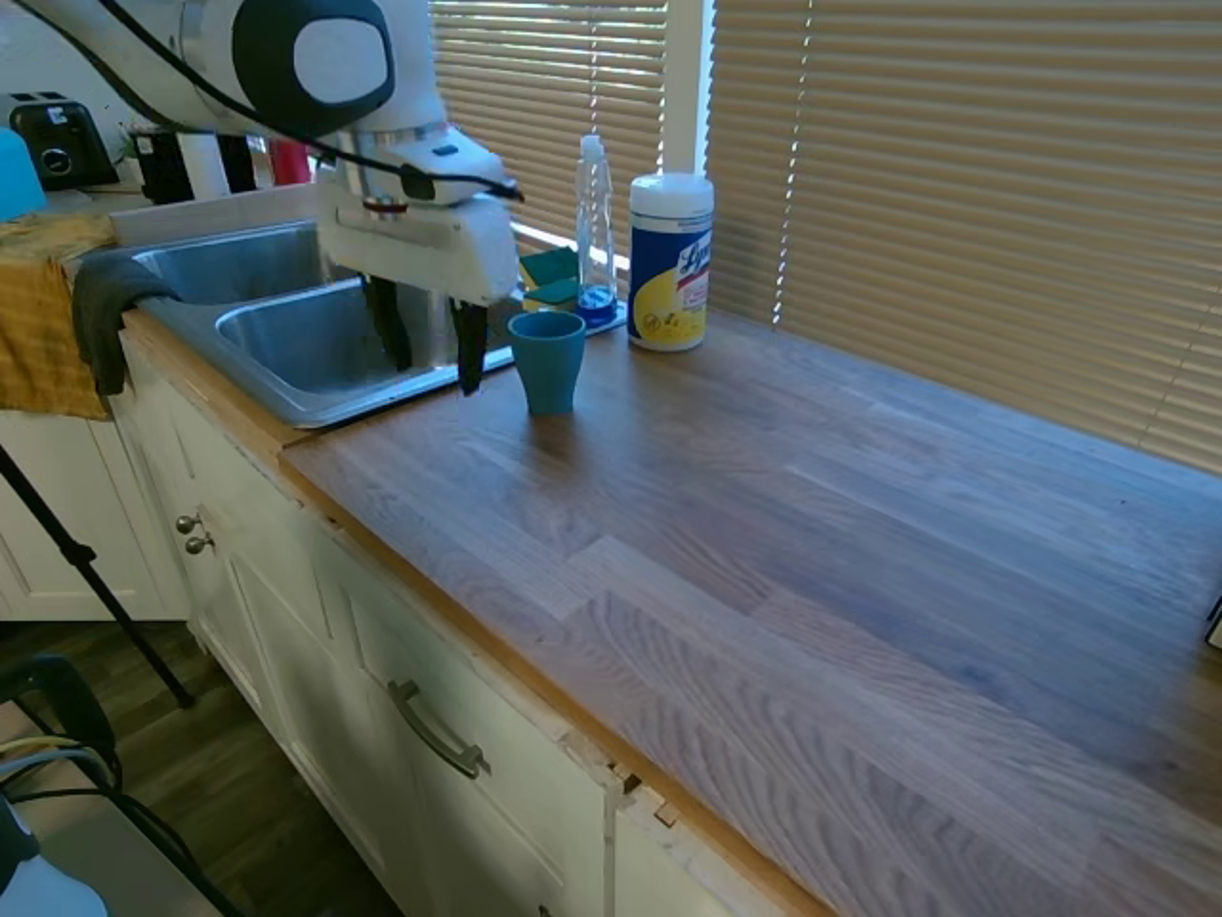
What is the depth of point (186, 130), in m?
0.518
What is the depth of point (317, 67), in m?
0.444
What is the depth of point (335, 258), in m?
0.661
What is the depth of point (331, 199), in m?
0.624
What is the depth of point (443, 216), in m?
0.544
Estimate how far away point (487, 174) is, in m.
0.546
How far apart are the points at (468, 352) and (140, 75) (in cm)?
28.1
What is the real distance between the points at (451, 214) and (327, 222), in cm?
16.5
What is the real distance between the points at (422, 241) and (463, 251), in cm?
4.3
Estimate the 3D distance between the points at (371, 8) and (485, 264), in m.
0.171
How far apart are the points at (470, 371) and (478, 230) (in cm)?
13.8
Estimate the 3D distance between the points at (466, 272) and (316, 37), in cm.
18.0
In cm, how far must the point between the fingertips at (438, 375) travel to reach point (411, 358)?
4.1
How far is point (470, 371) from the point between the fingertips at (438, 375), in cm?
5.5
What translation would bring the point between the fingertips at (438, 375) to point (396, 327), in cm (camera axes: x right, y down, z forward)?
-3.7, -4.2, -0.5
